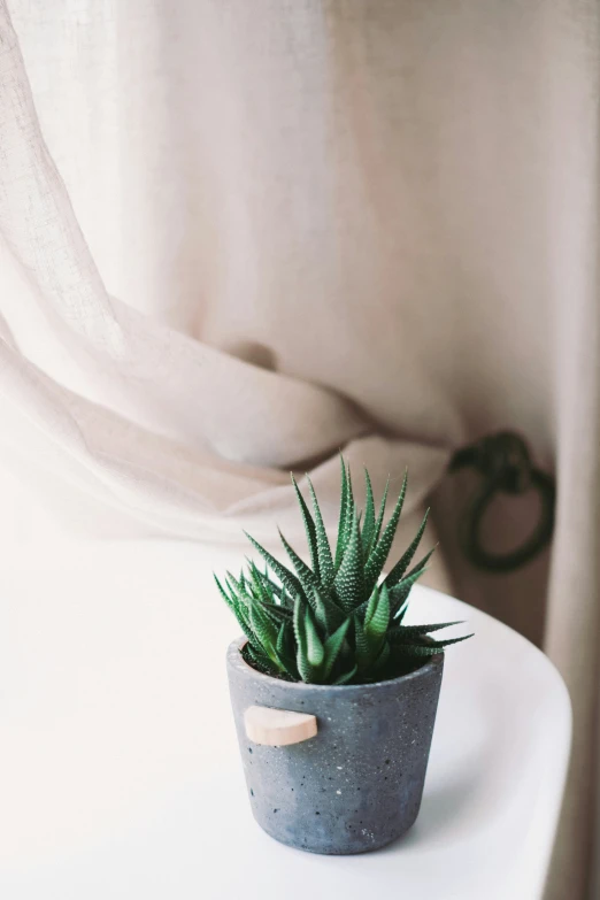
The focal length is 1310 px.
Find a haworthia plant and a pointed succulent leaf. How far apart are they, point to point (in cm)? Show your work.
Haworthia plant: at (335, 598), depth: about 55.8 cm
Pointed succulent leaf: at (384, 544), depth: about 56.9 cm
Gap in the image plane: about 3.1 cm
Depth gap = 56.9 - 55.8 = 1.1 cm
Total distance = sqrt(gap in the image plane^2 + depth gap^2) = sqrt(3.1^2 + 1.1^2) = 3.3 cm
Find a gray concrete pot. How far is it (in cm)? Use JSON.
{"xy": [338, 759], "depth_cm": 53.0}
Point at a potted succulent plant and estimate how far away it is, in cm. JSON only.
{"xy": [336, 681], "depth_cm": 53.9}
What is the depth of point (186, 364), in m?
0.708
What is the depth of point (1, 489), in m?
0.717
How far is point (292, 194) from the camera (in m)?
0.797
